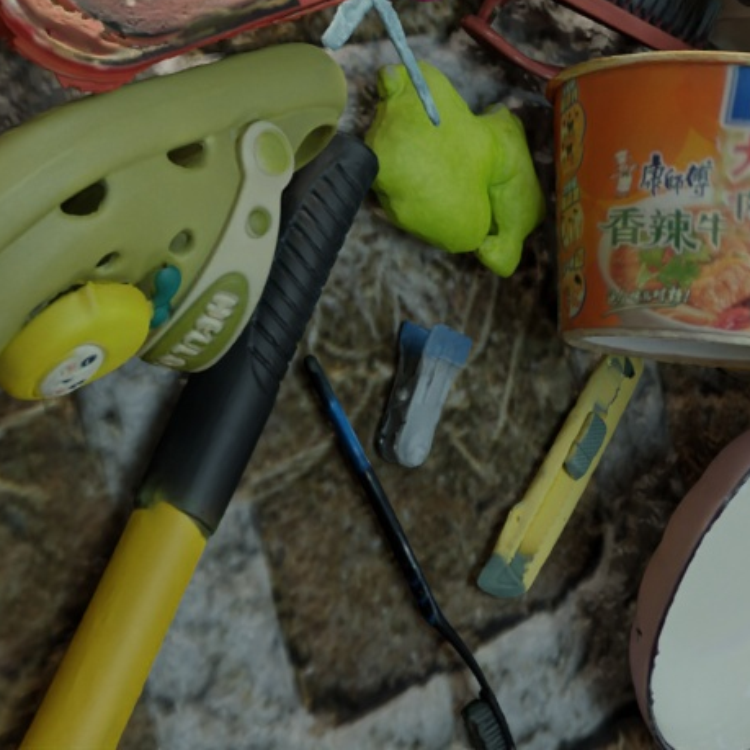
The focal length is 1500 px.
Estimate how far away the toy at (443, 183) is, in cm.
60.7
